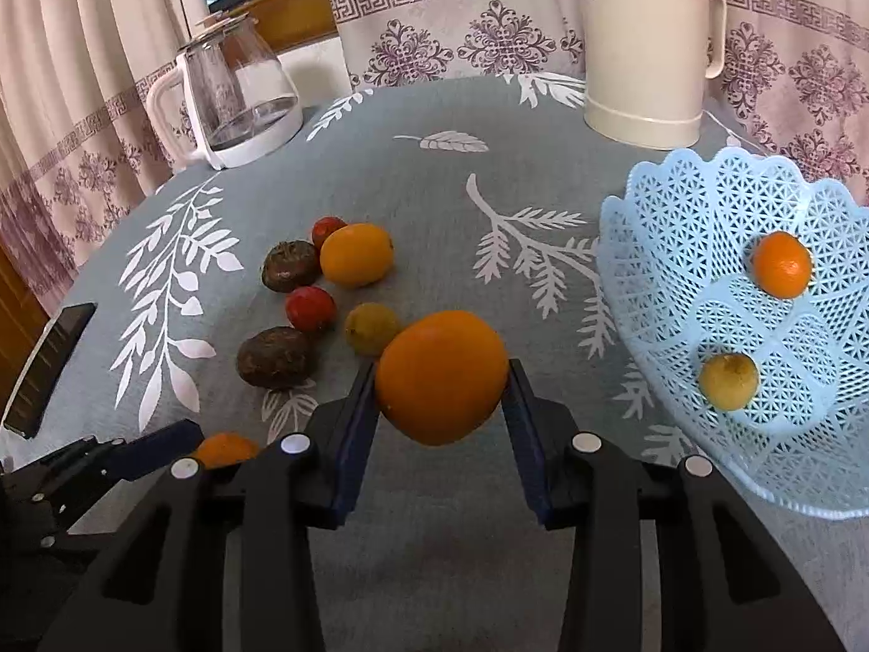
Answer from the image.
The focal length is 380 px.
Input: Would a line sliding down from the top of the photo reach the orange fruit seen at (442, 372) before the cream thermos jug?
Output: no
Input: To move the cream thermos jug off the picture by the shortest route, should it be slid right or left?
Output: right
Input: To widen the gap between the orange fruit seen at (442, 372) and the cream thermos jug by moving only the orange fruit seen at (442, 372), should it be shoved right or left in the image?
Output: left
